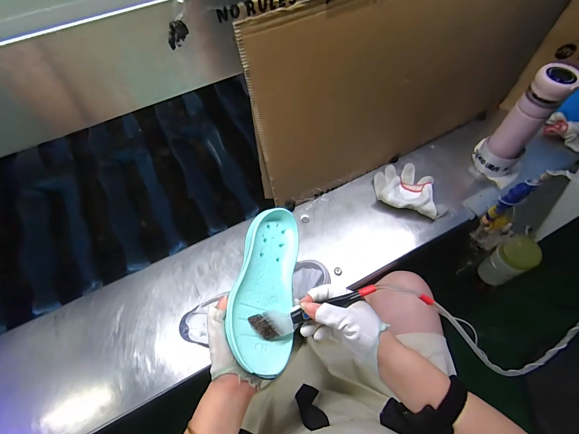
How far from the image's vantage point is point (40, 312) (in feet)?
1.932

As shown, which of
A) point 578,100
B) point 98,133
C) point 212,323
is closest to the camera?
point 212,323

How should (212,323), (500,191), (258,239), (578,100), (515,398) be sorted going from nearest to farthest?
(212,323)
(258,239)
(500,191)
(578,100)
(515,398)

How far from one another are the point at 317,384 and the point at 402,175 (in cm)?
46.9

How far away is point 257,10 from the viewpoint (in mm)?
326

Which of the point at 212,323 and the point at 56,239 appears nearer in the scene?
the point at 212,323

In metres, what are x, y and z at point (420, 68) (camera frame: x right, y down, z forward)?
(0.222, -0.249, 0.498)

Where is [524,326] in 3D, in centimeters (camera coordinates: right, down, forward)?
(77.9, 36.4, 92.8)

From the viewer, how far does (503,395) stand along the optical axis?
99.2 cm

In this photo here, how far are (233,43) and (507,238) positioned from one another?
0.649 meters

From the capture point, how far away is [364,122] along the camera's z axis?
57.4 cm

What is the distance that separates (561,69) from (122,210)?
3.076 ft

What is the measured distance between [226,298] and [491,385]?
3.765 feet

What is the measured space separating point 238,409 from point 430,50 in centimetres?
58.1

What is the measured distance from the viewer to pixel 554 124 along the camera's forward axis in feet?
2.221

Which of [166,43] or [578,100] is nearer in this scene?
[166,43]

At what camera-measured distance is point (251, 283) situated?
391 mm

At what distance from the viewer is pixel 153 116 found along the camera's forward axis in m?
0.904

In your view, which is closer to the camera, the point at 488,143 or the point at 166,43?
the point at 166,43

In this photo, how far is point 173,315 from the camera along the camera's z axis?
1.779 ft

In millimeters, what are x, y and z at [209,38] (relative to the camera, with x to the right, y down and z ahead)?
(-85, -191, 325)

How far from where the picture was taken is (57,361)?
0.515 meters

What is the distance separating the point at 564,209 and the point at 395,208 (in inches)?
19.82
